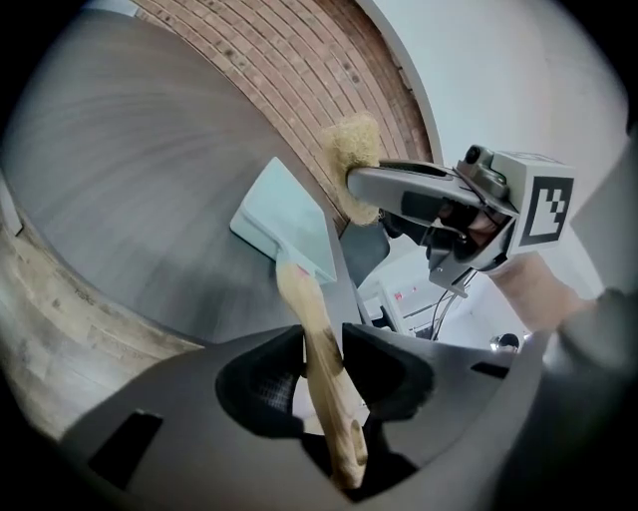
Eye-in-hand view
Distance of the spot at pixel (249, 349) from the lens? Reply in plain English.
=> About 0.052 m from the camera.
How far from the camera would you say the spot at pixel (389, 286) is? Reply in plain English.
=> 1.272 m from the camera.
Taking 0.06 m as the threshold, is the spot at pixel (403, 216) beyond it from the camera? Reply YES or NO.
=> YES
